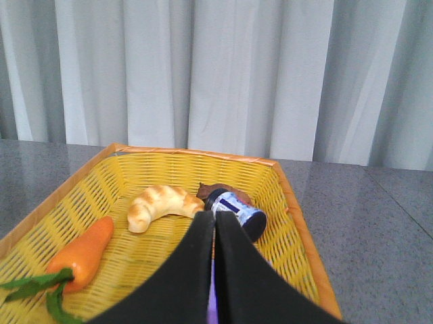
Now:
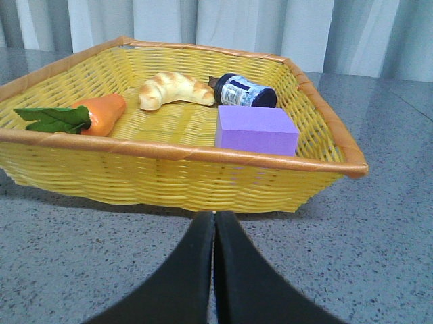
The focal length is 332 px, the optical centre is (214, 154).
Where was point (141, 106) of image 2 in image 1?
[130, 229]
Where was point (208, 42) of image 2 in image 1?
[200, 135]
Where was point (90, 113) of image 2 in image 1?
[73, 267]
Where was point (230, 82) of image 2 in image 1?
[220, 200]
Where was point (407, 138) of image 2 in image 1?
[399, 258]
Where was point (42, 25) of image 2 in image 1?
[37, 117]
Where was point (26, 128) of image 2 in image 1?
[6, 299]
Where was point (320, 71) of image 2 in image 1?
[310, 159]
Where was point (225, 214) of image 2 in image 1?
on the gripper
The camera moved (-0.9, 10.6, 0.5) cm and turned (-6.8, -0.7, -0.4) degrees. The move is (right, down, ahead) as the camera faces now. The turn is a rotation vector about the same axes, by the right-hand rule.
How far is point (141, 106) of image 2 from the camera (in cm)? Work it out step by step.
In image 1: (130, 229)
Lens distortion: small
Corrected for the turn = (130, 229) rotated by (6.8, 0.7, 0.4) degrees = (136, 188)
Shift in y = 188 - 106 = 82 px
Pixels from centre = 188 - 154 = 34 px
Depth = (focal length * move down - pixels from centre * move ahead) / shift = (332 * 10.6 - 34 * 0.5) / 82 = (3519.2 - 17) / 82 = 3502.2 / 82 = 42.7 cm
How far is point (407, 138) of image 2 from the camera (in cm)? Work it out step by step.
In image 1: (399, 258)
Lens distortion: small
Corrected for the turn = (399, 258) rotated by (6.8, 0.7, 0.4) degrees = (398, 218)
Shift in y = 218 - 138 = 80 px
Pixels from centre = 218 - 154 = 64 px
Depth = (focal length * move down - pixels from centre * move ahead) / shift = (332 * 10.6 - 64 * 0.5) / 80 = (3519.2 - 32) / 80 = 3487.2 / 80 = 43.6 cm
